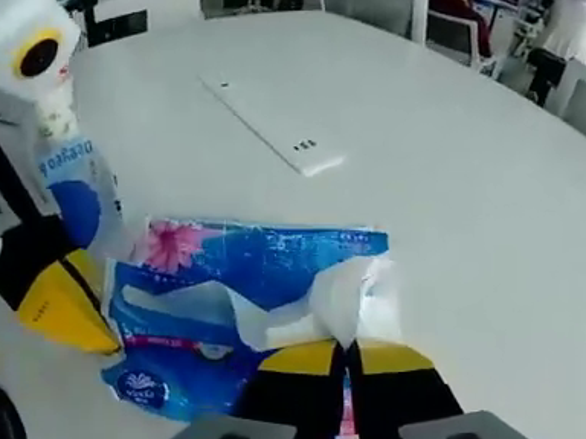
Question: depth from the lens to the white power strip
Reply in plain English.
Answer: The camera is 0.389 metres from the white power strip.

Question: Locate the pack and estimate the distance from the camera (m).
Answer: (x=225, y=299), 0.151 metres

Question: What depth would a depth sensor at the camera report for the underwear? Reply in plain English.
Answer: I can't see the underwear here.

